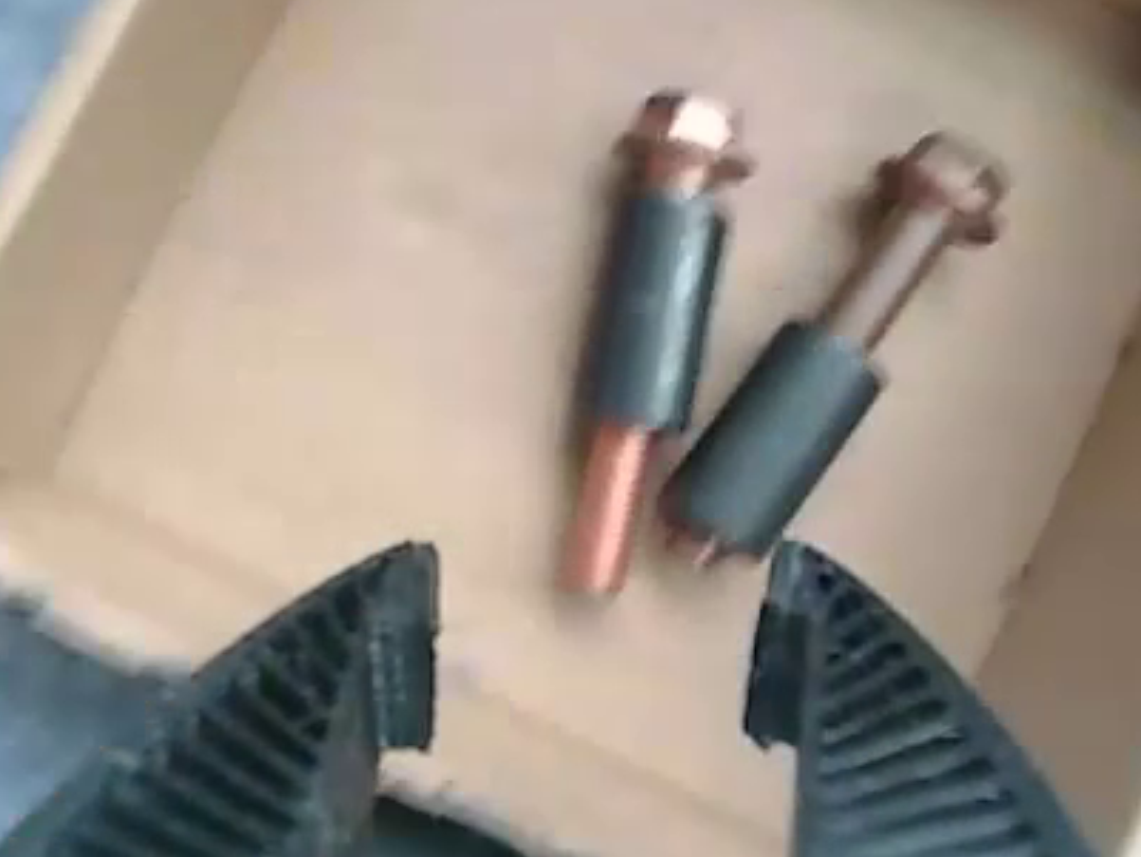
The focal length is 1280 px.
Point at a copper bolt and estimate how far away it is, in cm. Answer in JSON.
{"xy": [943, 192], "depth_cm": 18.6}
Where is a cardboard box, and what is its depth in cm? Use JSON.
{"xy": [246, 337], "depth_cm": 19.2}
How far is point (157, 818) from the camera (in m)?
0.085
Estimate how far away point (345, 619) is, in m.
0.111
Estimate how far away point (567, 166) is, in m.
0.199
